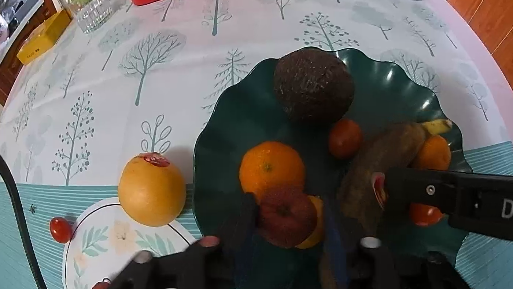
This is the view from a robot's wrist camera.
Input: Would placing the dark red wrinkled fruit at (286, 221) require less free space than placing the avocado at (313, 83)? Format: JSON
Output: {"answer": "yes"}
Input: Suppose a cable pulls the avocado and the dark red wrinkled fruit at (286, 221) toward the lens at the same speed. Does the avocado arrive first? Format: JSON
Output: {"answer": "no"}
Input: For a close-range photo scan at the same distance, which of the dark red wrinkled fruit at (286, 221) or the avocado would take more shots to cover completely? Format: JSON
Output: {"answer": "the avocado"}
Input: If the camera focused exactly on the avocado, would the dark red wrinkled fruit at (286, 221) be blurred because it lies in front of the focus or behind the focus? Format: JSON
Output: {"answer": "in front of the focus"}
